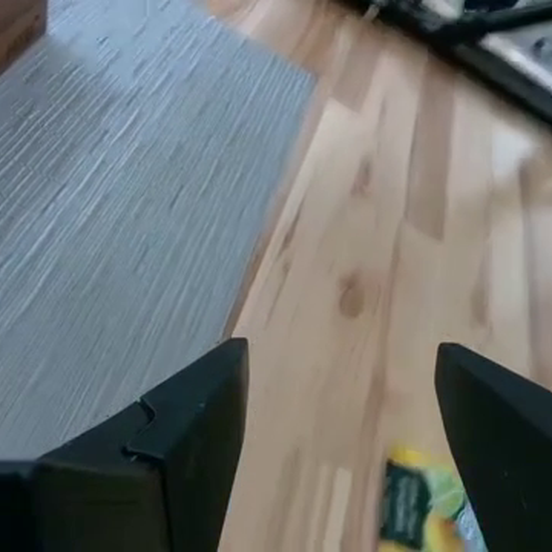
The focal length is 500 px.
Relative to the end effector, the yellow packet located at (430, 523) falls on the right.
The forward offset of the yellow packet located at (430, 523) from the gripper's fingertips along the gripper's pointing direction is 12 cm.
